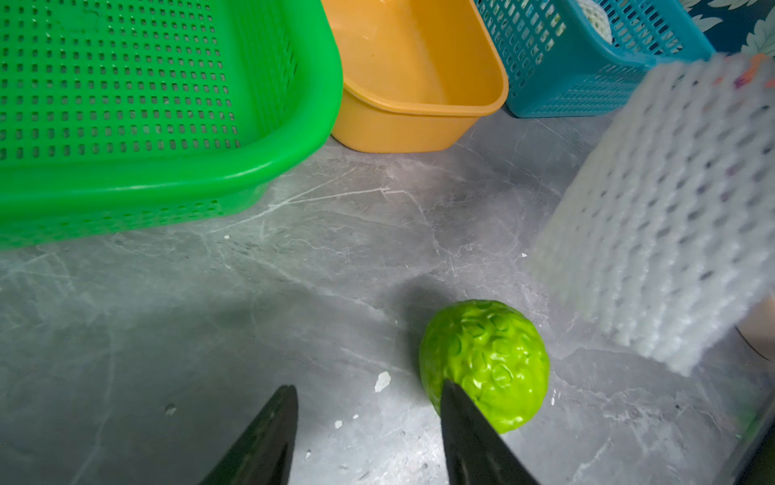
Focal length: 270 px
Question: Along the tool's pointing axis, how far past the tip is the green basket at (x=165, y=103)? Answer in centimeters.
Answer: approx. 15.2 cm

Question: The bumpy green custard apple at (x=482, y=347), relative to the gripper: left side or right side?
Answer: right

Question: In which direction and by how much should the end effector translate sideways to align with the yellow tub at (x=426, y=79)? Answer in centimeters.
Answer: right: 5.7 cm

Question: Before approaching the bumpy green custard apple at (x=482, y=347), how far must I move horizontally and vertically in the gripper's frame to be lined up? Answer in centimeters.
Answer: right: 5.6 cm and down: 2.1 cm

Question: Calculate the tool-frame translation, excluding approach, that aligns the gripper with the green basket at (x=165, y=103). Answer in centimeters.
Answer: left: 14.9 cm and up: 8.5 cm

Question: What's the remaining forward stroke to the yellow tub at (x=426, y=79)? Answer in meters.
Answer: approx. 0.276 m

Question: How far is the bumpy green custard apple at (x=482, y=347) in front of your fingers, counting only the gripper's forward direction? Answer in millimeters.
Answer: approx. 41 mm

